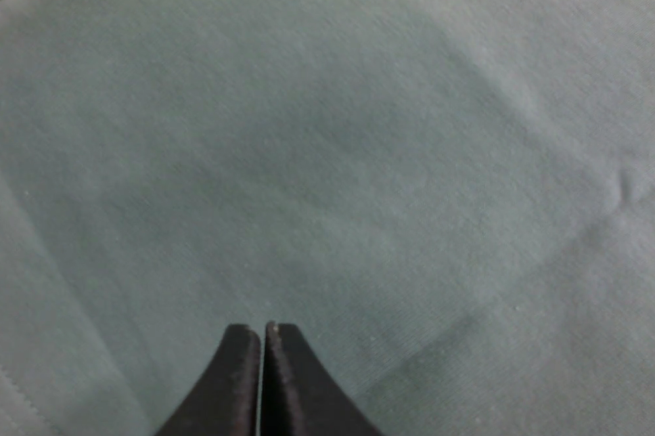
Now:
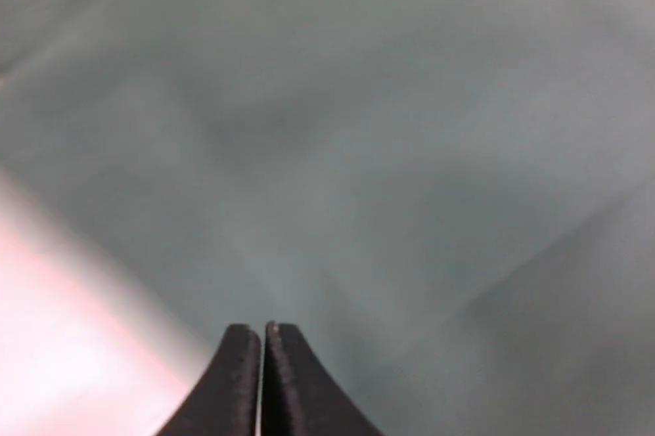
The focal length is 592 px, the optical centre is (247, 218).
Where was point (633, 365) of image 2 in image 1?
[625, 407]
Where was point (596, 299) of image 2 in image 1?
[586, 335]
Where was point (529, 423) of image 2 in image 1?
out of view
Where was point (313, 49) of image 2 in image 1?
[275, 47]
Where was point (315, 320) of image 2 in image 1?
hidden
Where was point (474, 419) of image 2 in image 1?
out of view
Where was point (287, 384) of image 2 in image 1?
on the gripper
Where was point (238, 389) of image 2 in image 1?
on the gripper
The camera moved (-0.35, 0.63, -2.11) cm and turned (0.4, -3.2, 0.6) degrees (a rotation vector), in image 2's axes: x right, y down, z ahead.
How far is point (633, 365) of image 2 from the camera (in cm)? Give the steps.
Match in image 1: (625, 407)
Lens distortion: small
Without the rotation = (625, 407) rotated by (-0.4, 3.2, -0.6) degrees = (676, 415)
Shift in y = 415 - 365 = 50 px
Pixels from centre = 415 - 218 = 197 px
Depth = (focal length * move down - pixels from centre * move ahead) / shift = (592 * 0.63 - 197 * (-2.11)) / 50 = (372.96 - (-415.67)) / 50 = 788.63 / 50 = 15.8 cm
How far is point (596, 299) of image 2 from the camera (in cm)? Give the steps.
Match in image 1: (586, 335)
Lens distortion: small
Without the rotation = (586, 335) rotated by (-0.4, 3.2, -0.6) degrees = (633, 340)
Shift in y = 340 - 299 = 41 px
Pixels from centre = 340 - 218 = 122 px
Depth = (focal length * move down - pixels from centre * move ahead) / shift = (592 * 0.63 - 122 * (-2.11)) / 41 = (372.96 - (-257.42)) / 41 = 630.38 / 41 = 15.4 cm
